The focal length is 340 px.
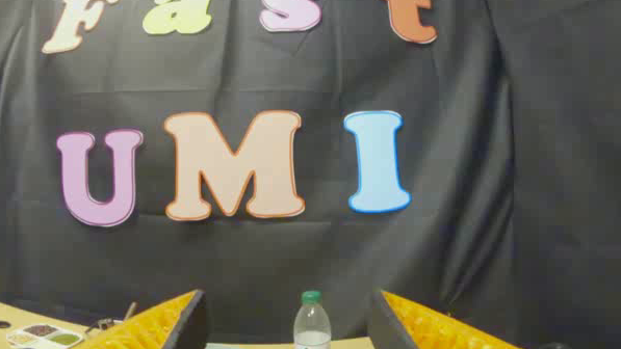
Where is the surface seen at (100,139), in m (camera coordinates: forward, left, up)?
(0.899, 0.642, 0.118)

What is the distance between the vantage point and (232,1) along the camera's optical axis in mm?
996

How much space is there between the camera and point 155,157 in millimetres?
908

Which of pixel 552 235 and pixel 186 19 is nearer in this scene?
pixel 552 235

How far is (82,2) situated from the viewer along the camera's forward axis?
37.56 inches

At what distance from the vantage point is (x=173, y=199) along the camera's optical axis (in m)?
0.898

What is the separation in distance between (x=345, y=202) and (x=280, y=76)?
1.520 ft

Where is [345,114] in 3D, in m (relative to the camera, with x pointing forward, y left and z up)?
(0.977, -0.104, 0.199)

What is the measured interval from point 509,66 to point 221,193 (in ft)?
3.482

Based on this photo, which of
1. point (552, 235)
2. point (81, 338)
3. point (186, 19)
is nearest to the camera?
point (81, 338)

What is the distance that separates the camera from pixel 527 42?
0.883 metres

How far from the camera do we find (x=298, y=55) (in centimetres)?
98.7

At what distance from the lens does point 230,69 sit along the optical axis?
96.4cm

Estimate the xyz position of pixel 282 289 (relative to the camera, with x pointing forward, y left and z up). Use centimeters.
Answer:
(88.5, 7.5, -36.2)

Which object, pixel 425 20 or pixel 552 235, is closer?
pixel 552 235

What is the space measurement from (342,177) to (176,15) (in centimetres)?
83.2

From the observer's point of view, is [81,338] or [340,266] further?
[340,266]

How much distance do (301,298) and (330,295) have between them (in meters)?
0.081

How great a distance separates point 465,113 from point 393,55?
0.314 m

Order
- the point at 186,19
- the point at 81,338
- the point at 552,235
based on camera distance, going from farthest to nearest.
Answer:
the point at 186,19, the point at 552,235, the point at 81,338

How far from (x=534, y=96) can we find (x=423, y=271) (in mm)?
711

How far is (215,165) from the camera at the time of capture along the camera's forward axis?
0.916 meters

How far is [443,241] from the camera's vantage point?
0.923m
